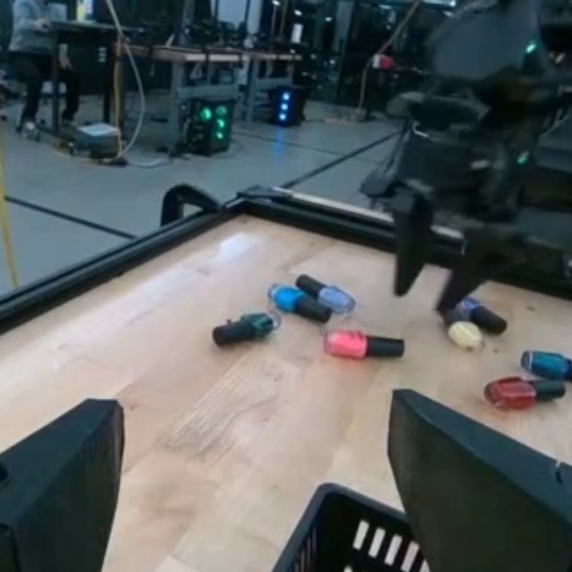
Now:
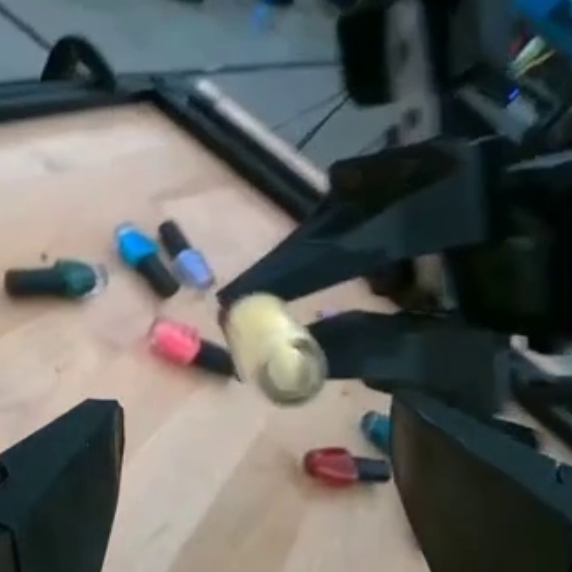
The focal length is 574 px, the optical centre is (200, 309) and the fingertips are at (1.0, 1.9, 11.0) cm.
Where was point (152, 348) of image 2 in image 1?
[333, 353]
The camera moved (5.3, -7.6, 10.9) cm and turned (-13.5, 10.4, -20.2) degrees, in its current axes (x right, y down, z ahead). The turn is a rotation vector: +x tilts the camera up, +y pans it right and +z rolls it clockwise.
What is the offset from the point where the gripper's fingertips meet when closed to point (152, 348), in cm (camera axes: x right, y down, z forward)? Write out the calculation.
In image 1: (333, 353)
Lens distortion: small
Corrected for the turn = (333, 353) rotated by (13.5, -10.4, 20.2) degrees = (229, 244)
Parallax in y = 244 − 348 = -104 px
Pixels from centre = 244 − 309 = -65 px
Depth = (focal length × move down − pixels from centre × move ahead) ÷ parallax = (574 × (-7.6) − (-65) × 10.9) ÷ (-104) = (-4362.4 − (-708.5)) ÷ (-104) = -3653.9 ÷ (-104) = 35.1 cm
Right of the camera = (x − centre x) × depth ÷ focal length = (152 − 200) × 35.1 ÷ 574 = -2.9 cm
Down from the camera = (y − centre y) × depth ÷ focal length = (348 − 309) × 35.1 ÷ 574 = 2.4 cm
From the fingertips = (right, down, depth) − fingertips = (-2.9, 2.4, 35.1) − (1.0, 1.9, 11.0) = (-3.9, 0.5, 24.1) cm
Would closing now pinch that exact spot? no
